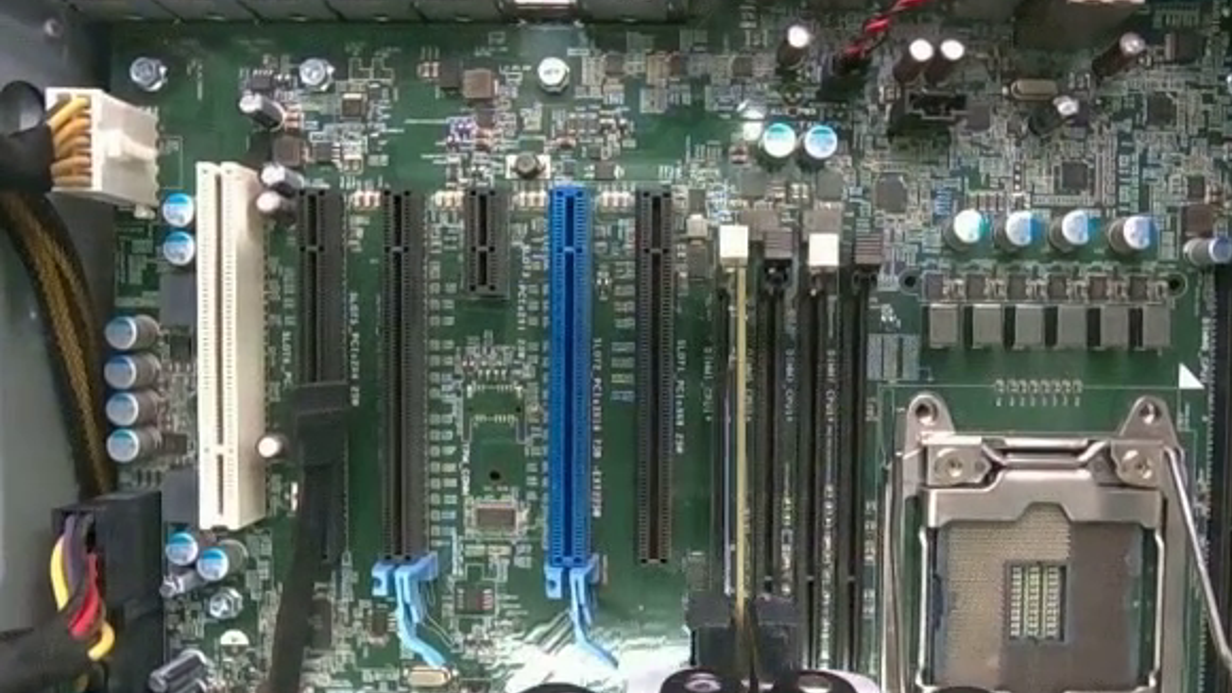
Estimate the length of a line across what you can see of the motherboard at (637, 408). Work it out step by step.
Physical size: about 27.0 cm
Edge pixels: (119, 426), (1212, 389)
Size in pixels = sqrt((1212 - 119)^2 + (426 - 389)^2) = 1094 px
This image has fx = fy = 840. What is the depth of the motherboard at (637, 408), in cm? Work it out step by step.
Distance = focal length * physical size / size in pixels = 840 * 27.0 / 1094 = 20.7 cm
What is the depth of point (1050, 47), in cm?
20.2
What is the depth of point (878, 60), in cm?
20.4
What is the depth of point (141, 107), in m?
0.206
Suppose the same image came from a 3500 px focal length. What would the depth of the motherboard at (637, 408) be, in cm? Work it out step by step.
Distance = focal length * physical size / size in pixels = 3500 * 27.0 / 1094 = 86.4 cm
